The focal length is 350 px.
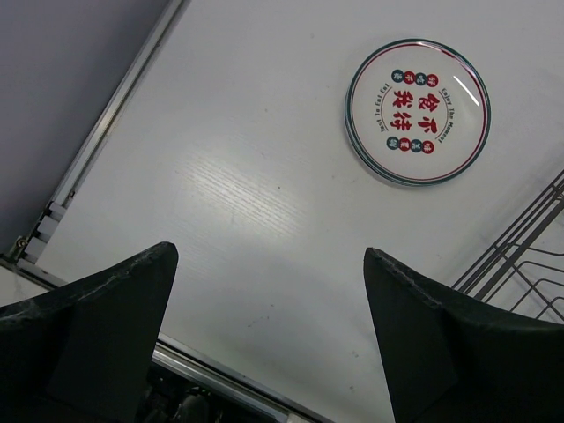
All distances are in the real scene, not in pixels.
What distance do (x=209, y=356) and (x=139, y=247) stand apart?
0.503ft

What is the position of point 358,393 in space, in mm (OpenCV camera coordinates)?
(92, 215, 414)

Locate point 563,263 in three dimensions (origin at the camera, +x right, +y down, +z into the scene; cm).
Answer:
(36.1, 6.3, 43.9)

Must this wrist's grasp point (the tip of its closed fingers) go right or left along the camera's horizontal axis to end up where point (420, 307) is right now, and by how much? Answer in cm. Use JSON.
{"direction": "right", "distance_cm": 4.1}

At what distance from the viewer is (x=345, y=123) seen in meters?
0.428

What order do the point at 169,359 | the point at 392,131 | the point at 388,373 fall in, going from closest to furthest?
the point at 388,373 < the point at 169,359 < the point at 392,131

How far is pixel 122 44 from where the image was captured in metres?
0.422

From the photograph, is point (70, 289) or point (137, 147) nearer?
point (70, 289)

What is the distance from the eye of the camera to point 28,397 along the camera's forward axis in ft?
0.223

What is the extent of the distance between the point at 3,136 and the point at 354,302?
16.34 inches

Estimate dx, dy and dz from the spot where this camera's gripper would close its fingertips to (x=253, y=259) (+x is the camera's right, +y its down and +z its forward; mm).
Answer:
(-28, 37, 267)

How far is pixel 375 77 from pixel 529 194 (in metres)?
0.248

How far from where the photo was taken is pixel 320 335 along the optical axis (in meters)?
0.415

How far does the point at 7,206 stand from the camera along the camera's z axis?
15.09 inches

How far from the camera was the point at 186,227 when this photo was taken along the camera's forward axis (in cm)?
41.4

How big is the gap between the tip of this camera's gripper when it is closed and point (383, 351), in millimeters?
60

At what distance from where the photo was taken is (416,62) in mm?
443

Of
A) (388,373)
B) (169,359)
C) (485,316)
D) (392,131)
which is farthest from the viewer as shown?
(392,131)

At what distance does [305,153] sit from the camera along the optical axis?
0.428 metres

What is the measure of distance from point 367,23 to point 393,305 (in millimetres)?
440

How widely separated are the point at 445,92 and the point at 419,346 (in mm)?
438

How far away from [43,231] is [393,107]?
458mm

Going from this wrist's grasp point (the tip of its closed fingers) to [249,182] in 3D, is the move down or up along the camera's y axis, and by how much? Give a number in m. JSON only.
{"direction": "up", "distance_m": 0.055}

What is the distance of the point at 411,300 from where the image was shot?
9.4cm

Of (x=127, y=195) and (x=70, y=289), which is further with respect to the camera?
(x=127, y=195)

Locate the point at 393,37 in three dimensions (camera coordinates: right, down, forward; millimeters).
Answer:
(144, -230, 445)
